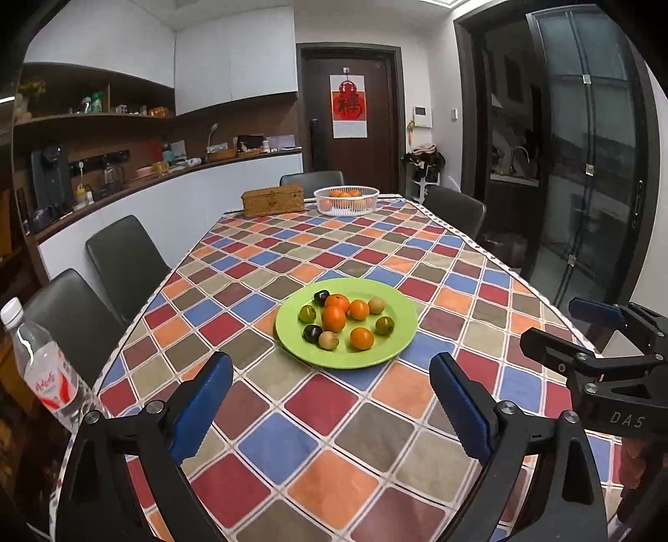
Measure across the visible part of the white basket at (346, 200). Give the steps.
Actual size ≈ 23.7 cm
Edge pixels: (316, 202), (377, 200)
Size in pixels = √((377 - 316)² + (202 - 200)²) = 61 px
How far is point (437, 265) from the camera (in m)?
0.563
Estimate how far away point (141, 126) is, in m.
1.327
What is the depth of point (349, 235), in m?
0.750
